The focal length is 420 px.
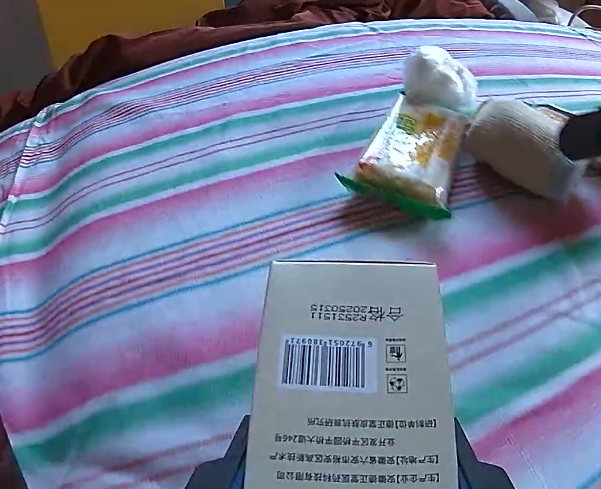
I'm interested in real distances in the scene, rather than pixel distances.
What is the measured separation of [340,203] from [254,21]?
40.0 cm

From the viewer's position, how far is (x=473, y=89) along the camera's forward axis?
0.839ft

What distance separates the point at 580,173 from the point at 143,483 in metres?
0.253

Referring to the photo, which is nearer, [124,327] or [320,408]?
[320,408]

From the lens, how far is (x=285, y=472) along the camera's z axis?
0.260 feet

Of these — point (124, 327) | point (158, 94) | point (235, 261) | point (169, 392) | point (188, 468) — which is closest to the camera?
point (188, 468)

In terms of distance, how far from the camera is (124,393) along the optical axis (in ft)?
0.487

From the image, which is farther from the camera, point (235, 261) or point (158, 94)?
point (158, 94)

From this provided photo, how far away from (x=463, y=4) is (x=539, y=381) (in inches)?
24.72

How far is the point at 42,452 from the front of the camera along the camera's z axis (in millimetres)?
135

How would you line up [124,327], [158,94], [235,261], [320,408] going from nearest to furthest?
[320,408] < [124,327] < [235,261] < [158,94]

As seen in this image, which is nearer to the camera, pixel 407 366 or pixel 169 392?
pixel 407 366

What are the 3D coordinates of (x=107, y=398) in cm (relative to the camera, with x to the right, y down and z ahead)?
(-7.9, 5.8, 14.7)

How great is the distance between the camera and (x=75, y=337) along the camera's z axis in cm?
16.9

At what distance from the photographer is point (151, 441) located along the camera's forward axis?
5.29 inches

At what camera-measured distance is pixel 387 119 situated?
0.233m

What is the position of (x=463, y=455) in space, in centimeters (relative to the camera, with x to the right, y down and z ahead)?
(3.6, 4.7, 8.0)

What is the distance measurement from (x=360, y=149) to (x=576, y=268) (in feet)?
0.457

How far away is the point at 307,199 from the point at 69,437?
16.0 centimetres

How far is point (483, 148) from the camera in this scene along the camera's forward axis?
222 millimetres

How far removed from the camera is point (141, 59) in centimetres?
36.9

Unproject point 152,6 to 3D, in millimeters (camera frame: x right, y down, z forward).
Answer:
(-314, -503, 730)

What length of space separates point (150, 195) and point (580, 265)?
0.772ft
